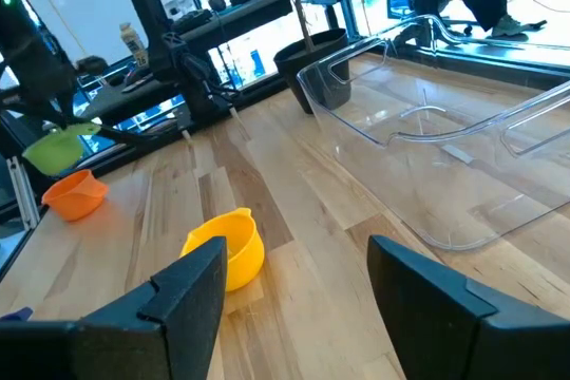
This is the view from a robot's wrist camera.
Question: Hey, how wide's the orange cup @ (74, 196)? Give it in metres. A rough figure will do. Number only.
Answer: 0.08

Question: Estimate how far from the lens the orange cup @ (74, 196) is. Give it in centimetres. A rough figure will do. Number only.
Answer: 55

